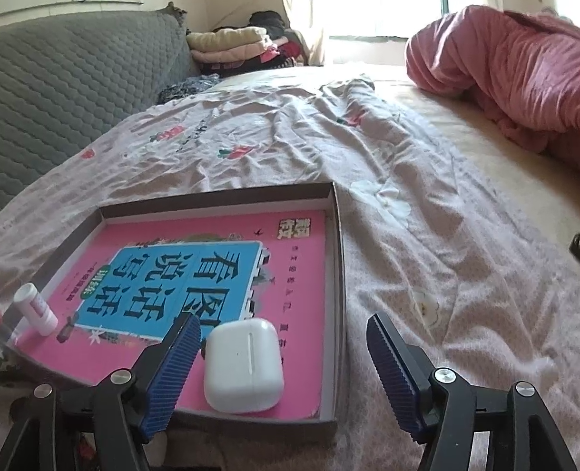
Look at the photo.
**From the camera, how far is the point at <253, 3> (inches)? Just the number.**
80.4

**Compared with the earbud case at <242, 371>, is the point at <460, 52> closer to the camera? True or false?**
false

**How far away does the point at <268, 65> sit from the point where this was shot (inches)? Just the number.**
64.6

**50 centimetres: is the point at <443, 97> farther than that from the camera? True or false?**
true

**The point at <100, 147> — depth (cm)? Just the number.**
64.1

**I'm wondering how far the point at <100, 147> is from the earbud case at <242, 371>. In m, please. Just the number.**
0.759

